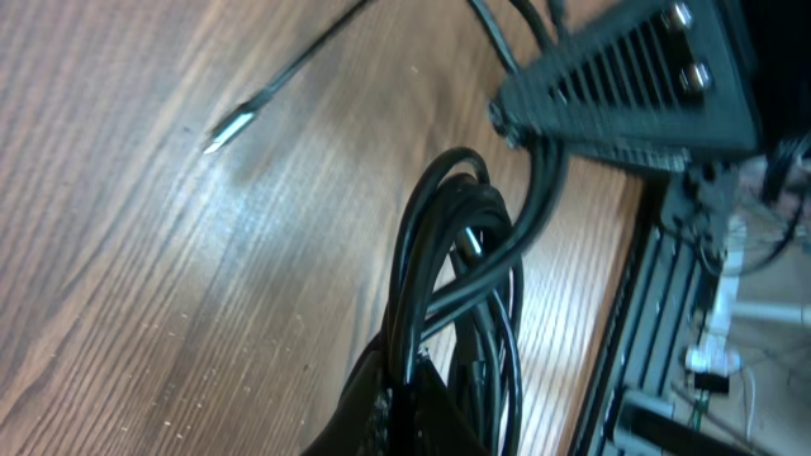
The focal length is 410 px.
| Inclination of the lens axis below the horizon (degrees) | 74° |
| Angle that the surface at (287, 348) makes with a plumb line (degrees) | 90° |
